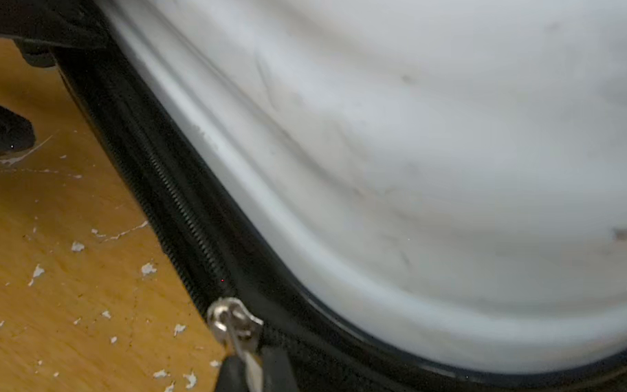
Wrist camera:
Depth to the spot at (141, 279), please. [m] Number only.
0.27
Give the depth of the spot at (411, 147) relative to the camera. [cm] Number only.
7
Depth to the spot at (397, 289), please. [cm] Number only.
9
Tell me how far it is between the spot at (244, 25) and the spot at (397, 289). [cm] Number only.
5
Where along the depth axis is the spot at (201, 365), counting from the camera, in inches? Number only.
10
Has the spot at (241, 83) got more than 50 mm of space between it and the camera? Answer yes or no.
Yes
